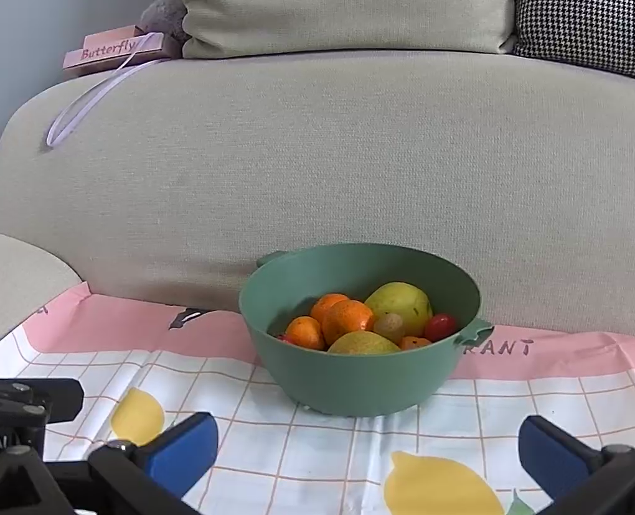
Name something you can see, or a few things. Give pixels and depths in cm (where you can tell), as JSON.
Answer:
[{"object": "small pale round fruit", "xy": [391, 325], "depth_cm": 36.6}, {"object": "green bowl", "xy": [361, 379], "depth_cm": 30.1}, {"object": "red cherry tomato-like fruit", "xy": [440, 325]}]

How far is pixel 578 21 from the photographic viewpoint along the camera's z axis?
437 mm

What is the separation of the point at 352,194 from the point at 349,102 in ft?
0.335

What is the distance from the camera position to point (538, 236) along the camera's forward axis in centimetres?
44.9

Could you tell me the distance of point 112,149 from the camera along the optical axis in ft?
1.787

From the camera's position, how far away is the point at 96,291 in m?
0.594

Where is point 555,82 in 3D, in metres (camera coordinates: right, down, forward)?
(0.258, -0.205, 0.449)

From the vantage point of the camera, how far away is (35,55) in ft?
2.432

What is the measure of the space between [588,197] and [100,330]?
1.835ft

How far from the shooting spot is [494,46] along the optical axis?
19.39 inches

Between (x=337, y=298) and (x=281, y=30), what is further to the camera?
(x=281, y=30)

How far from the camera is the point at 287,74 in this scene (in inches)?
19.87

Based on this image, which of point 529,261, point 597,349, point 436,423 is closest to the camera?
point 436,423

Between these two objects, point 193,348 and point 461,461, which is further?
point 193,348

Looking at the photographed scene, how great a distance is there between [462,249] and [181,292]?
1.074 feet

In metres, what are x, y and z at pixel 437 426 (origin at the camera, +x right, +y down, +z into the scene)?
(0.090, 0.128, 0.330)

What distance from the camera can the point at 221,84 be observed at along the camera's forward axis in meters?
0.520

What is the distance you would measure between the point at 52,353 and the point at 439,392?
0.420 metres
